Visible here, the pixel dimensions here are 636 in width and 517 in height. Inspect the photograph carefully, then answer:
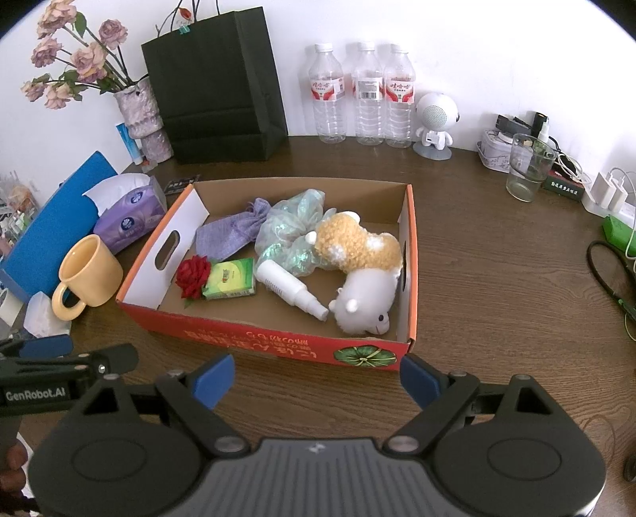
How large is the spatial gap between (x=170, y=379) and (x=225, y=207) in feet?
1.338

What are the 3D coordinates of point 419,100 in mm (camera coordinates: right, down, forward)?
(195, -362, 466)

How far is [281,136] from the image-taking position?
23.54 inches

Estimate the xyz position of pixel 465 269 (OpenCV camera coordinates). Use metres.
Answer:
(0.194, -0.024, 0.355)

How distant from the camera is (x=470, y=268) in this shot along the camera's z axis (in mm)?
355

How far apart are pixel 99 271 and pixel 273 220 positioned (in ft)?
0.921

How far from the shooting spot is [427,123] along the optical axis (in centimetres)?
47.4

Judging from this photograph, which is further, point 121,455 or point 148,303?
point 148,303

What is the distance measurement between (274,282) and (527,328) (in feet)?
1.026

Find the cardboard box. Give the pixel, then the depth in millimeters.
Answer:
(278, 350), 293 millimeters

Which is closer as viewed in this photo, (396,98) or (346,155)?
(396,98)

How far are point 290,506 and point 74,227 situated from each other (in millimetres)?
573

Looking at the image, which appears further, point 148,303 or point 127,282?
point 148,303

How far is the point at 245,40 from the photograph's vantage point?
1.189ft

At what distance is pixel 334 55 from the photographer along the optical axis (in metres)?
0.444

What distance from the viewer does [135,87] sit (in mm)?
460

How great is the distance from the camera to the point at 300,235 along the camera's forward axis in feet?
1.179

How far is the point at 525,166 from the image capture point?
0.376 metres
